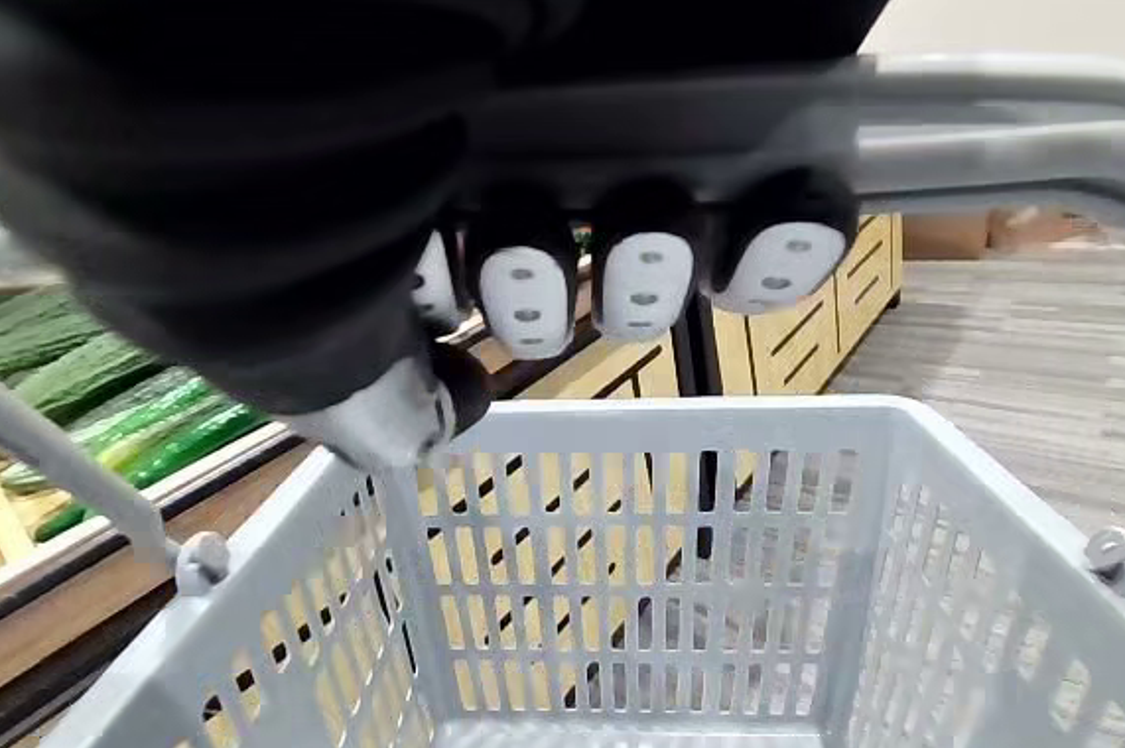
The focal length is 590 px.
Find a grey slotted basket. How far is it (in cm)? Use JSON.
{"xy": [540, 613], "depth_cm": 30.7}
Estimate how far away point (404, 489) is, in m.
0.280
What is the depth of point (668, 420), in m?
0.275
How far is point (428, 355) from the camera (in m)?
0.091
